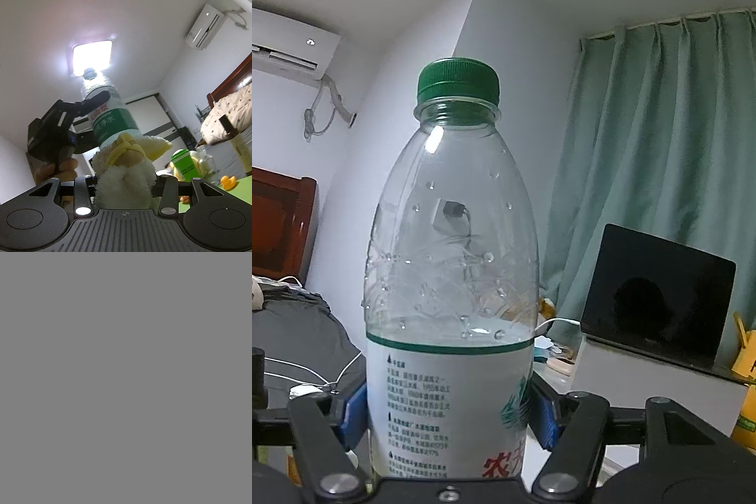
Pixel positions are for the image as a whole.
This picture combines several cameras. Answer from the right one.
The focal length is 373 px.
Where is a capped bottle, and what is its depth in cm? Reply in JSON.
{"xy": [453, 267], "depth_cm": 10.4}
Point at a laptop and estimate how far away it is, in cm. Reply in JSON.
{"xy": [656, 295], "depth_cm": 67.1}
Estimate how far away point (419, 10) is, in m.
1.536
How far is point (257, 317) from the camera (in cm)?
117.2
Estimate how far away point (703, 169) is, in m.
0.975
